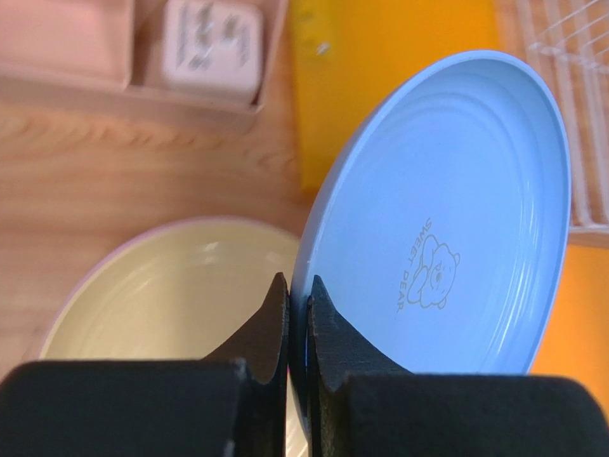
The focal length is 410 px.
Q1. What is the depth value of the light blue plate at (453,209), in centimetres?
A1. roughly 18 cm

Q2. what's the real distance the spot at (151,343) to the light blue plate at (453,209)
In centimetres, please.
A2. roughly 19 cm

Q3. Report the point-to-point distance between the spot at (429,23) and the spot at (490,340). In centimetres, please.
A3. roughly 31 cm

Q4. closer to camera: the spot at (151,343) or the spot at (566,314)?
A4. the spot at (151,343)

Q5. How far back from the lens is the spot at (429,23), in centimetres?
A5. roughly 39 cm

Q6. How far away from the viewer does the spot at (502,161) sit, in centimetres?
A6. roughly 19 cm

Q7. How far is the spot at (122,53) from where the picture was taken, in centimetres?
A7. roughly 25 cm

